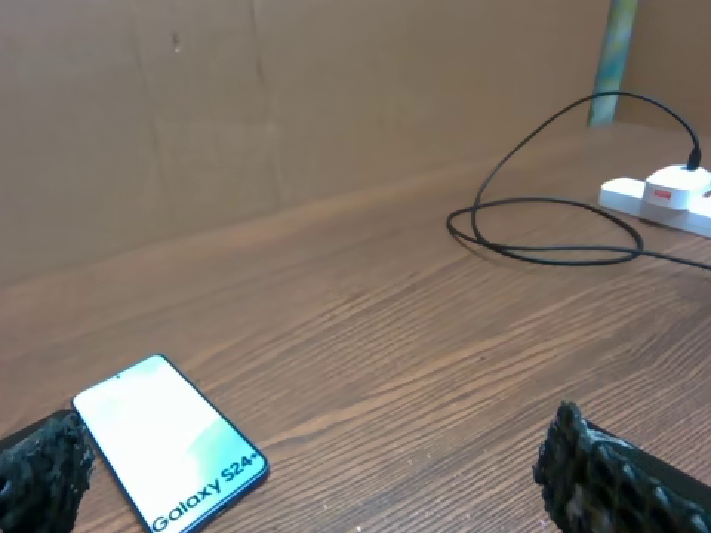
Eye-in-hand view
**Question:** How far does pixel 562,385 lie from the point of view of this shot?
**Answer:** 0.355 m

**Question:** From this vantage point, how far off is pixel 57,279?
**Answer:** 0.517 m

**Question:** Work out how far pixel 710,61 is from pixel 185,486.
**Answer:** 1.030 m

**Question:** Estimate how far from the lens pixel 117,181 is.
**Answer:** 0.535 m

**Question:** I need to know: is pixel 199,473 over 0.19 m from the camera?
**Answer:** Yes

